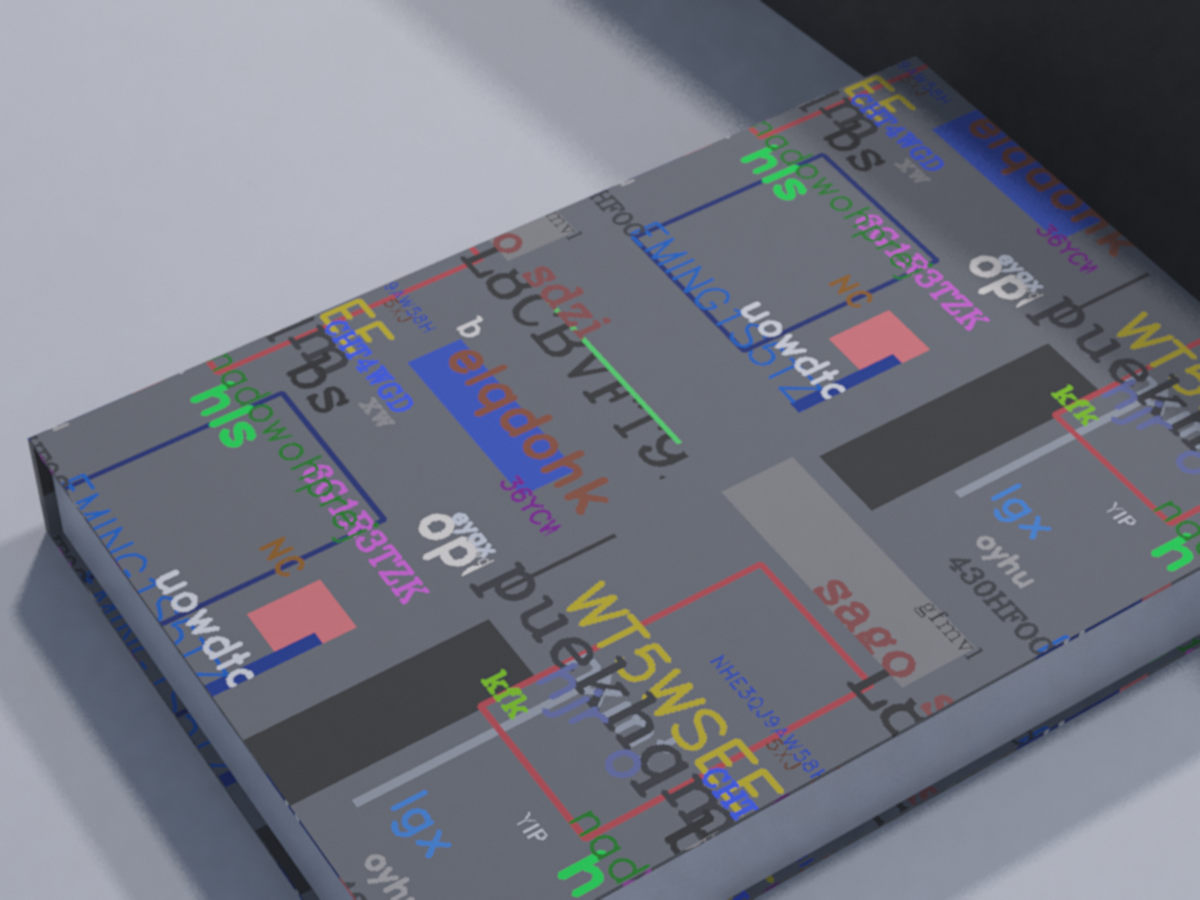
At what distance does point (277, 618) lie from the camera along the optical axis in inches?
15.47

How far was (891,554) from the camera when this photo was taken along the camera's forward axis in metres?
0.403

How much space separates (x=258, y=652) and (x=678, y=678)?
0.060 m

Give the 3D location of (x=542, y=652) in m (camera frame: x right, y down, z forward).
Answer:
(-0.008, 0.029, 0.389)

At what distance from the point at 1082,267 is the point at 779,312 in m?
0.051

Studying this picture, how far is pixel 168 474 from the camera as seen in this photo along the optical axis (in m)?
0.412

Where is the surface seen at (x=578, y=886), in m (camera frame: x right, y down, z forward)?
(-0.003, 0.058, 0.362)

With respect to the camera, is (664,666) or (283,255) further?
(283,255)

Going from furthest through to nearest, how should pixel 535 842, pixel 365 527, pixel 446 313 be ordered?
1. pixel 446 313
2. pixel 365 527
3. pixel 535 842

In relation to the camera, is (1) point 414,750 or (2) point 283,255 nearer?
(1) point 414,750

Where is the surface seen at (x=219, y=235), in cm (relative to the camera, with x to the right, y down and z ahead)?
(-6.7, -3.8, 48.1)

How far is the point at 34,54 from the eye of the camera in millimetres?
514

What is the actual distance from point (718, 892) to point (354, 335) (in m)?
0.109

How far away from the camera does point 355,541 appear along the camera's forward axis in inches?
15.87

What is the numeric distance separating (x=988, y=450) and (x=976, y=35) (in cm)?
9.7

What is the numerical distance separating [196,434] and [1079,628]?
13.6cm

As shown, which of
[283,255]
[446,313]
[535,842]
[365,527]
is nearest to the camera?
[535,842]

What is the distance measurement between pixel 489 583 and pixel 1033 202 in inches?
4.81

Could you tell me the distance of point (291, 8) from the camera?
52.5cm

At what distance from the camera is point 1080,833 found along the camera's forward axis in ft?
1.302

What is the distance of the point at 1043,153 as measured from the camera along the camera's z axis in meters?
0.482

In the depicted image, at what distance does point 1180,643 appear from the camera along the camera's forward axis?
1.376 ft
